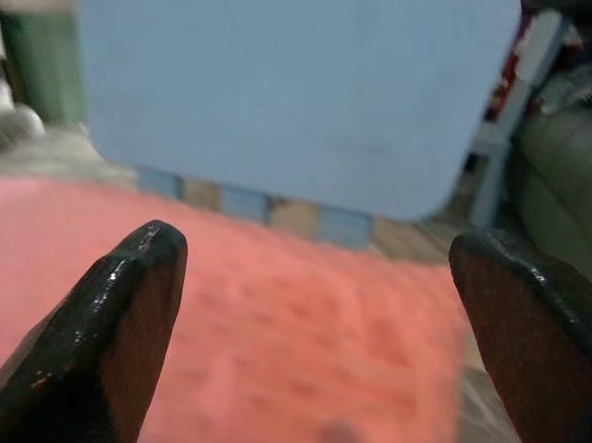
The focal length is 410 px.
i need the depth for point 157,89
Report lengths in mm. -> Roughly 365 mm.
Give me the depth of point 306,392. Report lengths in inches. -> Roughly 7.0 in.
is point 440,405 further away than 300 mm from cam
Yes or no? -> No.
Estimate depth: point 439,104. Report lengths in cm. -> Roughly 30.2 cm.
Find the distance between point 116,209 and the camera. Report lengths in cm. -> Roughly 27.6 cm.
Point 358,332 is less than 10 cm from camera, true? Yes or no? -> No.
